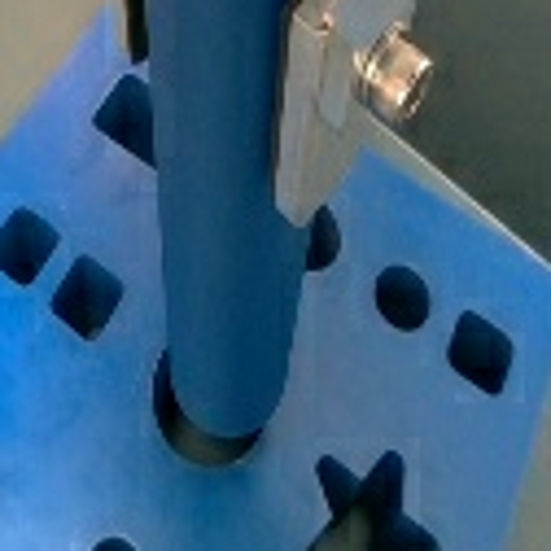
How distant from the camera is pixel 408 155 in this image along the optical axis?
37.2 cm

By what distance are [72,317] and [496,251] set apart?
0.178 metres

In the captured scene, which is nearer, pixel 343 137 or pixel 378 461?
pixel 343 137

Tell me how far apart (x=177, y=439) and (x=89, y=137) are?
0.105 metres

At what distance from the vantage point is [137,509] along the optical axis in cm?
23.4

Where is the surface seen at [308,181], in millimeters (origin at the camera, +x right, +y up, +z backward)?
(6, 13, -129)

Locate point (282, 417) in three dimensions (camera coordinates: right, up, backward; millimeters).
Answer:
(2, -39, -254)

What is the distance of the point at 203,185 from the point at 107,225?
143mm

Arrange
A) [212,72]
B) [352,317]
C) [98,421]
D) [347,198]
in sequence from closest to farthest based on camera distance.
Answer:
1. [212,72]
2. [98,421]
3. [352,317]
4. [347,198]

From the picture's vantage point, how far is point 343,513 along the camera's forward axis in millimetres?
285

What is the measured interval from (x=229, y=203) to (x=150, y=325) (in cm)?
12.6

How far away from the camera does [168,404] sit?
28.5 centimetres

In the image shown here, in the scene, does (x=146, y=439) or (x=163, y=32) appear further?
(x=146, y=439)

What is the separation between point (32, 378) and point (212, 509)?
0.075 m

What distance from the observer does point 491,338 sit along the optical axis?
0.285 meters

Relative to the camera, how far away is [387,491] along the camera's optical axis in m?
0.268

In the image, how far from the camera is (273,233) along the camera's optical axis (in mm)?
154

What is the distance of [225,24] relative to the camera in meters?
0.115

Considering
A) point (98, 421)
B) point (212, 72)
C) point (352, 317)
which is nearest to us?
point (212, 72)

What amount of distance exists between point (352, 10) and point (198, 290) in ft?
0.247

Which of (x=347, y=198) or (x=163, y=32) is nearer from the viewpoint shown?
(x=163, y=32)

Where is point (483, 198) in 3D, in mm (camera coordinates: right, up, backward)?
(106, 30, -365)

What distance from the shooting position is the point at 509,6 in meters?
0.317
